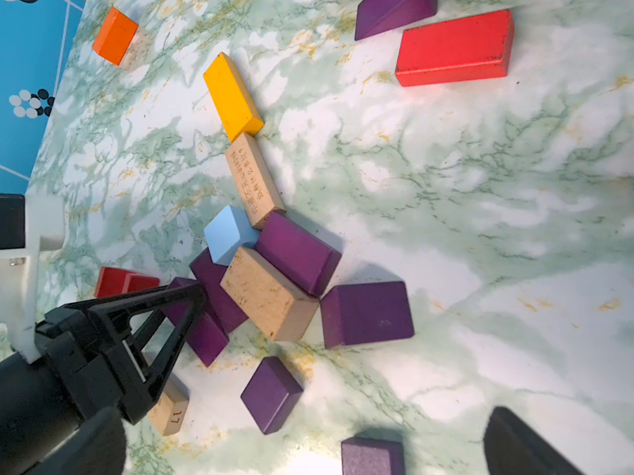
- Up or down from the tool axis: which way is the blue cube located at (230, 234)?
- Down
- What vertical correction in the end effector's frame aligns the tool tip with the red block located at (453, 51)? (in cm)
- Up: 7.2 centimetres
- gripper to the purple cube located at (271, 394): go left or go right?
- Left
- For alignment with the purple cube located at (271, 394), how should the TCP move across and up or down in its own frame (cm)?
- Left: 1.5 centimetres and down: 10.3 centimetres
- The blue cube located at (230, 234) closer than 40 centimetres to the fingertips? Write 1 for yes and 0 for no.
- 1
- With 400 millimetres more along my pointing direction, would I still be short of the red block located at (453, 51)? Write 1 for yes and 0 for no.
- 0
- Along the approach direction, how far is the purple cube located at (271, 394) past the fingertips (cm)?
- About 9.5 centimetres
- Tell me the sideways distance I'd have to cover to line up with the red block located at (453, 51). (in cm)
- Right: 8.7 centimetres
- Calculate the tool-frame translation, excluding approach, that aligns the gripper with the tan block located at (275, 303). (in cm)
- Left: 1.3 centimetres and down: 5.5 centimetres
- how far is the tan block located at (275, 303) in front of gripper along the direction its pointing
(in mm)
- About 115 millimetres
